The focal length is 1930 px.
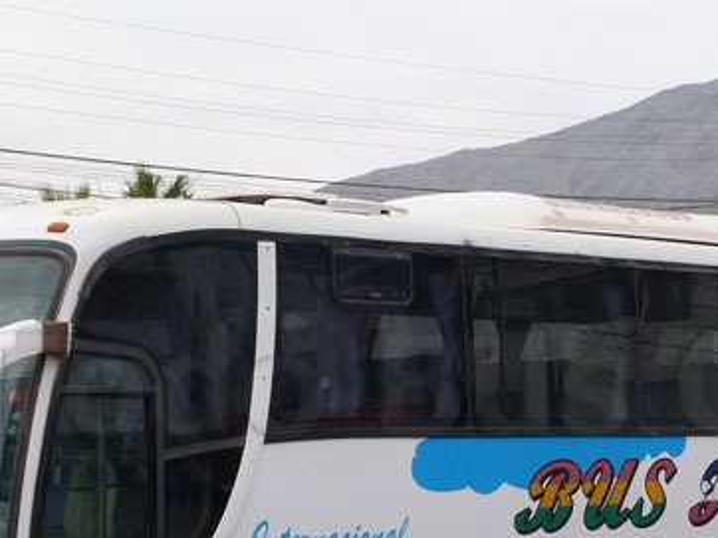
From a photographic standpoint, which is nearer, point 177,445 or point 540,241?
point 177,445

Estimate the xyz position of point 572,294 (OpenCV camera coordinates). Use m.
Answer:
(1.24, 0.15, 11.20)

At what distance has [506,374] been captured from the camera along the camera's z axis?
10692 mm

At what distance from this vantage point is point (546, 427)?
35.6 feet

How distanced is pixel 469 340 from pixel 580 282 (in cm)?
101

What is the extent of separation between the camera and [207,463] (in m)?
9.17

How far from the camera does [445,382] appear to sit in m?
10.4

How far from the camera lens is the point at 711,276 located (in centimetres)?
1205

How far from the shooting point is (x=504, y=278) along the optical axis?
1085 cm

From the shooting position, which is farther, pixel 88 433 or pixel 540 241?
pixel 540 241

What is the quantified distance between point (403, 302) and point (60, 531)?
256 centimetres

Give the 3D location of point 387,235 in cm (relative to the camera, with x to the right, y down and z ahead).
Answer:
(15, -18, 1033)

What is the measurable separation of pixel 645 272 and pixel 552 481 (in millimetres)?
1571

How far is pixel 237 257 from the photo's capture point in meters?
9.56

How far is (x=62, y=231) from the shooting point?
29.5 ft

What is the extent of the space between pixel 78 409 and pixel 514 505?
293 centimetres

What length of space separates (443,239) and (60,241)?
2.47 meters

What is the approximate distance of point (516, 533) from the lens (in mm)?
10604

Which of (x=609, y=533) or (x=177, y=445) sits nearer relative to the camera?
(x=177, y=445)

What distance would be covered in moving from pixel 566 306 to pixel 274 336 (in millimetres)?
2238

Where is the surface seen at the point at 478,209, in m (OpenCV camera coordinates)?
(0.71, -0.35, 11.42)
